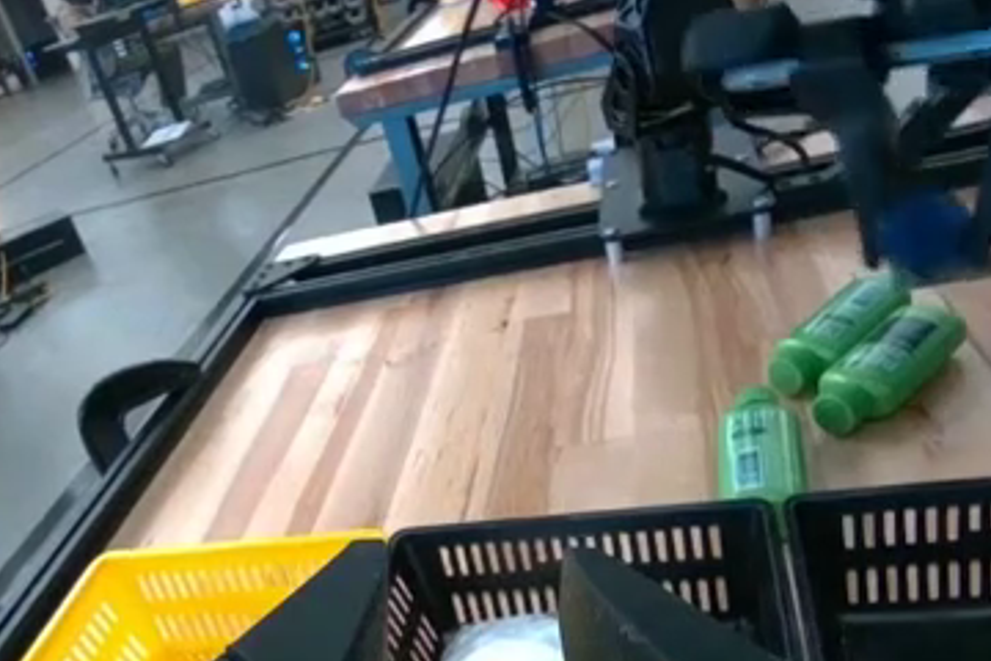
### When laying out callouts, which side of the bottle seen at (874, 381), left or right, is farther from the gripper?
right

### If the bottle seen at (874, 381) were moved to the opposite side of the gripper, would it then be to the left of the gripper from the camera's view?
yes

